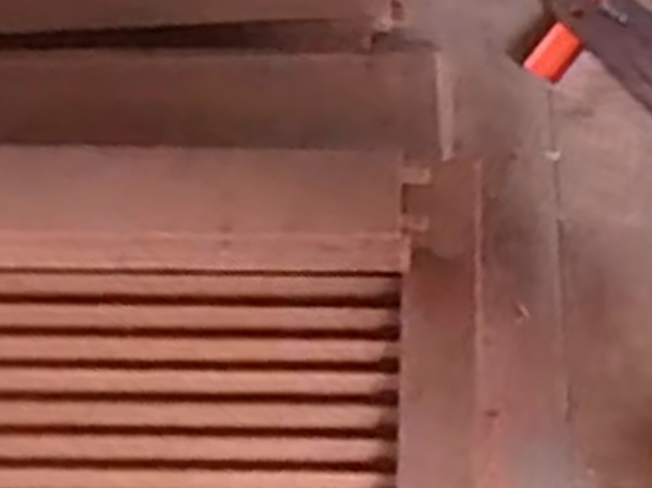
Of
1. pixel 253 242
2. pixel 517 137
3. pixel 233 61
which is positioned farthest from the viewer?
pixel 517 137

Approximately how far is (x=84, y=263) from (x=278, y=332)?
16.1cm

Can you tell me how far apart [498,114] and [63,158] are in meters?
0.448

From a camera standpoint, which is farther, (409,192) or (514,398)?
(514,398)

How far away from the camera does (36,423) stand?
3.397ft

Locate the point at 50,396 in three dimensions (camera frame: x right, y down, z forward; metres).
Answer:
(-0.214, 0.119, 1.038)

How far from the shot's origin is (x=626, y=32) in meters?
1.277

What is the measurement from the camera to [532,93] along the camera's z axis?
4.175 feet

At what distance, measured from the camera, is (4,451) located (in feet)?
3.386

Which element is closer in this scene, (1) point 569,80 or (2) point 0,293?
(2) point 0,293

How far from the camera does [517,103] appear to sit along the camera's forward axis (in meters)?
1.270

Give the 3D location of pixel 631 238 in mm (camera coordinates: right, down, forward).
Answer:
(291, -5, 1227)

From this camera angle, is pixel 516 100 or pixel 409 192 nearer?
pixel 409 192

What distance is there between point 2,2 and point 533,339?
61.5 cm

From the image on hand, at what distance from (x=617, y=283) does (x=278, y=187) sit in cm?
38.1

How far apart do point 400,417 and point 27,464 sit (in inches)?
11.43

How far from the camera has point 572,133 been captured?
1258 mm

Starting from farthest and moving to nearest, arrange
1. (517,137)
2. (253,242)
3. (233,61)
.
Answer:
(517,137), (233,61), (253,242)

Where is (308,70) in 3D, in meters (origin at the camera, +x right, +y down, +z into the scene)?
(-0.015, -0.150, 1.125)

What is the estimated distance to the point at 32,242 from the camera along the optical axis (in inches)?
40.41

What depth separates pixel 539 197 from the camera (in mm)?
1244

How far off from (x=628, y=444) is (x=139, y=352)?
0.461 meters

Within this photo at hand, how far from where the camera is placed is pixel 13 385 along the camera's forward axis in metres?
1.042
